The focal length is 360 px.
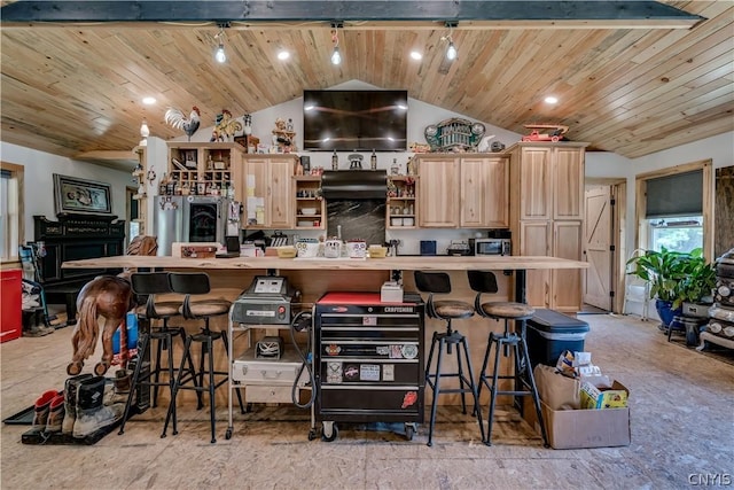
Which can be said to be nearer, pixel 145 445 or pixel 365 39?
pixel 145 445

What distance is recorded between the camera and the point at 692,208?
190 inches

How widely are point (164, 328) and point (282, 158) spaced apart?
331cm

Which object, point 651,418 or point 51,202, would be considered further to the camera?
point 51,202

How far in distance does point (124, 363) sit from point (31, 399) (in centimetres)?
90

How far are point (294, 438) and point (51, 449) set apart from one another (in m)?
1.50

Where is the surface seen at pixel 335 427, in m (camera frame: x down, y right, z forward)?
(1.21, -0.21, 2.36)

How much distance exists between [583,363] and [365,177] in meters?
3.38

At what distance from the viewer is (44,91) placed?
3.86m

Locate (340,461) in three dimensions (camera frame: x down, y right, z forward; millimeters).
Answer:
(1285, -160, 2107)

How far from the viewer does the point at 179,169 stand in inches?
193

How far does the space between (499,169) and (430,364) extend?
345 cm

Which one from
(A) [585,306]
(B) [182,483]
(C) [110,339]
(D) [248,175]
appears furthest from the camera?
(A) [585,306]

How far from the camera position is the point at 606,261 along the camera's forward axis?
6176 mm

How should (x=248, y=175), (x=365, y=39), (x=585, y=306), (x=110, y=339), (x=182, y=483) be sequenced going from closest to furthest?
1. (x=182, y=483)
2. (x=110, y=339)
3. (x=365, y=39)
4. (x=248, y=175)
5. (x=585, y=306)

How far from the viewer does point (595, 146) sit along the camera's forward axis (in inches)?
217

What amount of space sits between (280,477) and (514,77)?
14.6ft

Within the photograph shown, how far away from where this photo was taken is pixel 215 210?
14.9 ft

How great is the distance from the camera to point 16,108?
4.09 metres

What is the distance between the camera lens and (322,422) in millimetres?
2316

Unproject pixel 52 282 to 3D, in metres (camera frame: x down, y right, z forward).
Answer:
(0.56, -4.66, 5.27)

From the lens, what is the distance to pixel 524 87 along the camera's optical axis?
13.9 feet
